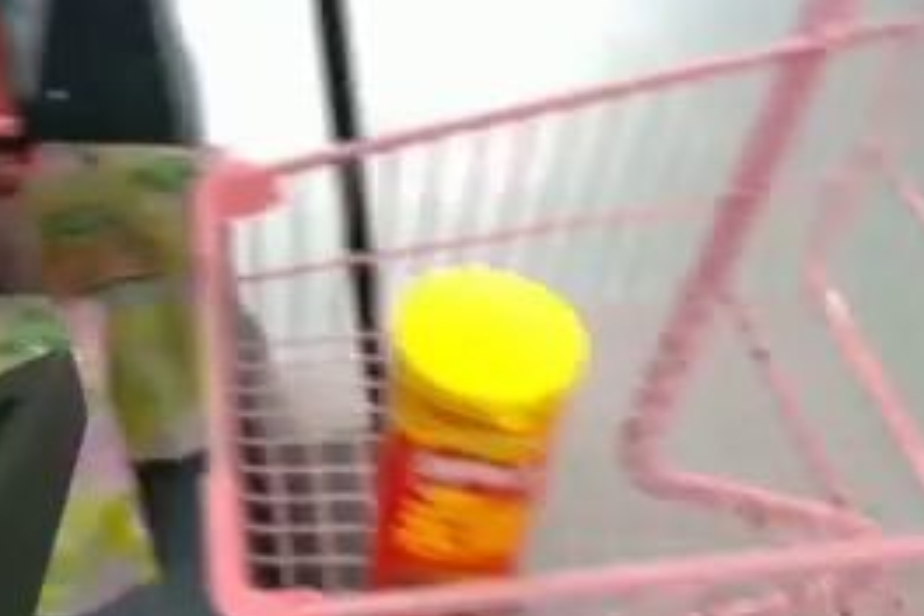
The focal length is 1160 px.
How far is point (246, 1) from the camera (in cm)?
212.8
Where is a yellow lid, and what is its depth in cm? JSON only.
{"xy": [491, 341], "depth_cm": 41.8}
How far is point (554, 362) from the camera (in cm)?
41.5
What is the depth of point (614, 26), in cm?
211.6
